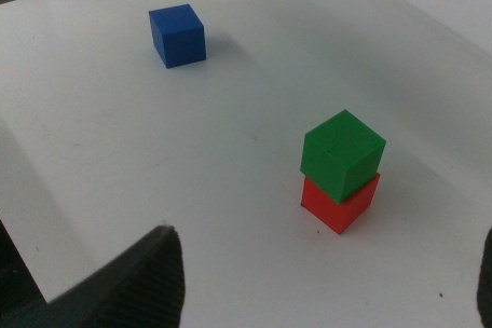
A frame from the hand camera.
<question>Must the end effector translate rightward to align with the green cube? (Y/N)</question>
<answer>Y</answer>
<question>How far in front of the end effector tip, along its axis, is the green cube?</question>
<answer>27.0cm forward.</answer>
